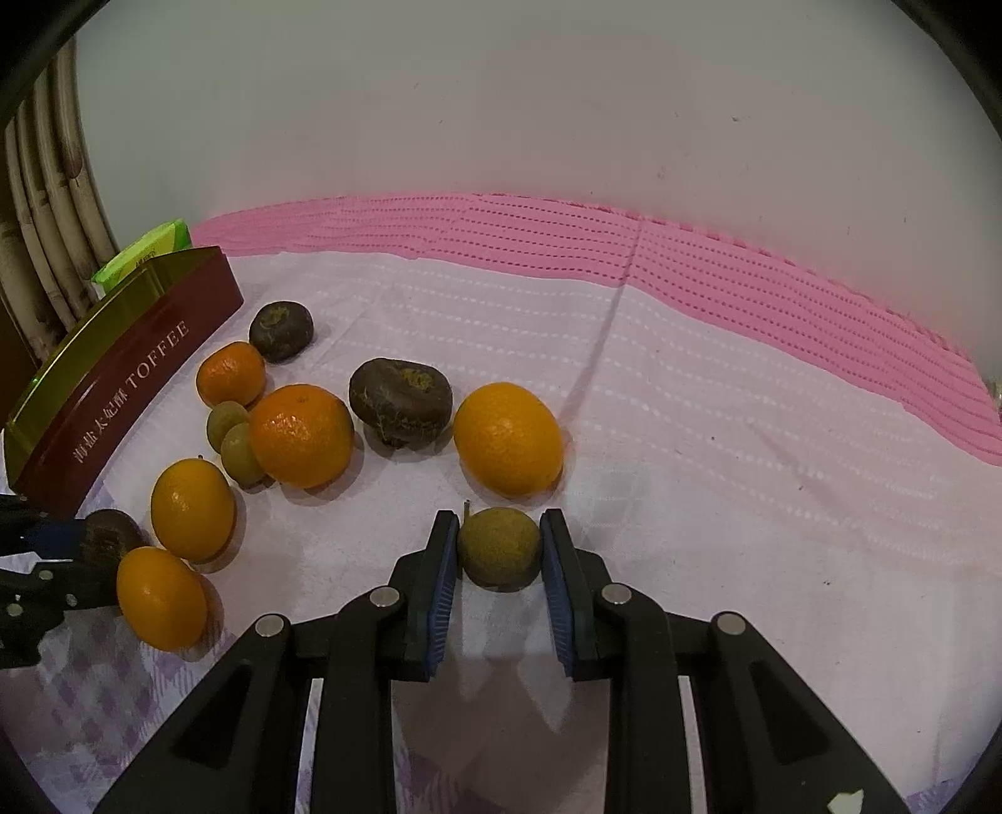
1. For this image, determine the depth of the dark brown round fruit at (x=283, y=326). No need to be exact.
181 mm
2. 70 mm of clearance, enough for the orange at (x=506, y=436)? Write 1 for yes and 0 for no.
1
